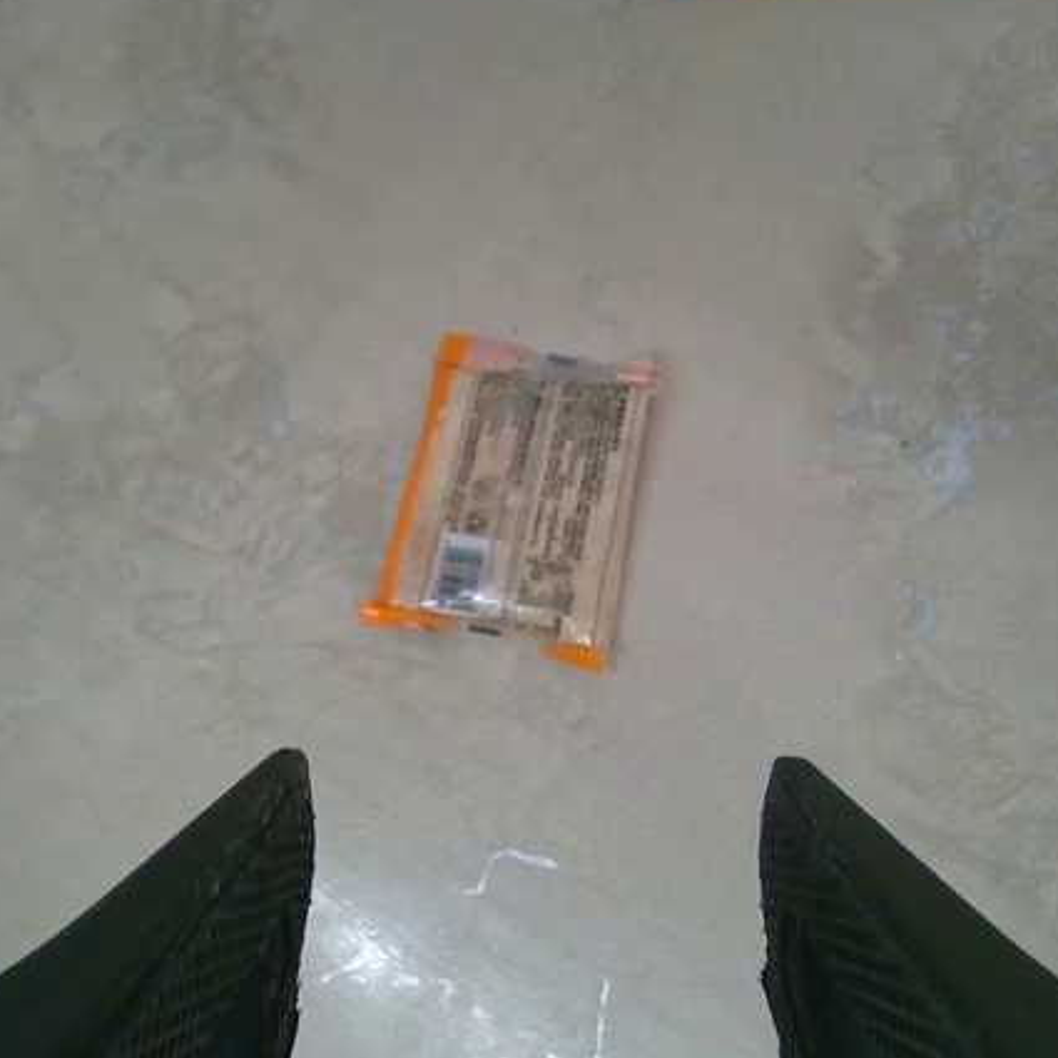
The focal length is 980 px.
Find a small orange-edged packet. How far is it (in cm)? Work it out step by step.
Position in the image: (514, 524)
Opposite edges: (485, 633), (539, 352)
Size in the image = √((539 − 485)² + (633 − 352)²) = 286 px
Actual size ≈ 9.2 cm
Distance from the camera = focal length × actual size / size in the image = 980 × 9.2 / 286 = 31.5 cm
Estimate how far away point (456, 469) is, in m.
0.310
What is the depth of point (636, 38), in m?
0.343
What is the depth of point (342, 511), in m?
0.334
